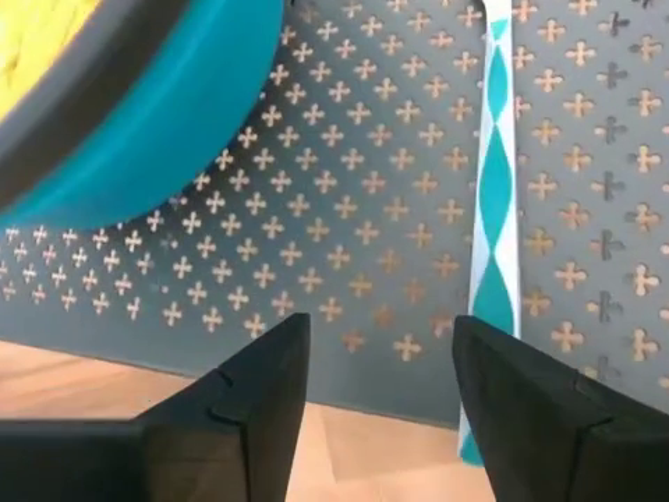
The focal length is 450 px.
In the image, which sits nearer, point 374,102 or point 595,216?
point 595,216

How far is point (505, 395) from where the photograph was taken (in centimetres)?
7.7

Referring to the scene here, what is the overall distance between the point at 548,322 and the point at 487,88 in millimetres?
70

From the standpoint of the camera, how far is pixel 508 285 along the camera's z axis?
0.120 metres

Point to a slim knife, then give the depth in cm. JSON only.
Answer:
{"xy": [498, 225], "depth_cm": 12.4}

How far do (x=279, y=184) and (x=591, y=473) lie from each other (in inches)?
4.73

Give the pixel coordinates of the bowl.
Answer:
(116,127)

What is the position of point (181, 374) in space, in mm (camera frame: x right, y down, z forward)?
(-51, 41, 151)

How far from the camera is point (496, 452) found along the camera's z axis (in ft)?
0.264

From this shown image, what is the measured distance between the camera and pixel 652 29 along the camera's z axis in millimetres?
120

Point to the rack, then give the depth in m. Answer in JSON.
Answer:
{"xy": [351, 209], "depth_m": 0.140}

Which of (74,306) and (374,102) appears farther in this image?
(74,306)

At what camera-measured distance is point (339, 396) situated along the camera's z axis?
13.1 cm

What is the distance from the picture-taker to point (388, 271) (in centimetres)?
13.3

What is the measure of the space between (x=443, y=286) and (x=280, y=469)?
68 millimetres

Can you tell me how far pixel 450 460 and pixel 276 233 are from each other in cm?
18.8

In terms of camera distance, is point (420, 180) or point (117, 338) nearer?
point (420, 180)

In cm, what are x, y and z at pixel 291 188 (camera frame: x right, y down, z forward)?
(-1.4, -2.0, 14.9)

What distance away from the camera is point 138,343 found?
0.519 ft

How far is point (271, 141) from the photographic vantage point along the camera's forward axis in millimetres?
155
